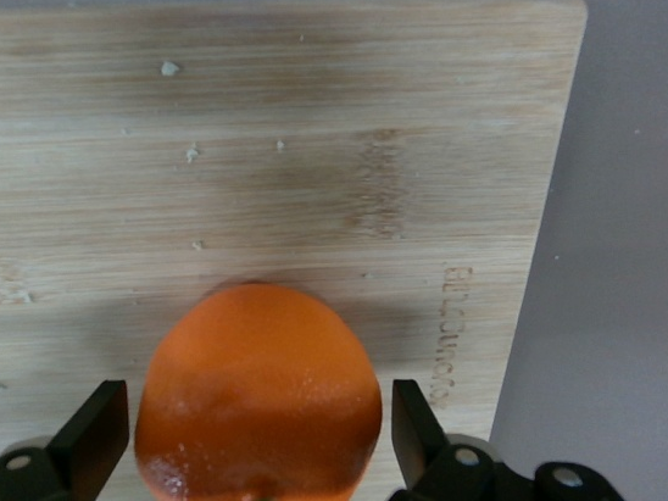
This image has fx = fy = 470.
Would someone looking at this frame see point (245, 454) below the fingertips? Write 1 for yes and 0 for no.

1

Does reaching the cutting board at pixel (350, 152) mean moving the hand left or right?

right

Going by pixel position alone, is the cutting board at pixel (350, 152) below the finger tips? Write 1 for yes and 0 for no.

0

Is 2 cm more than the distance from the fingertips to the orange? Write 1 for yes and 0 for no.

0

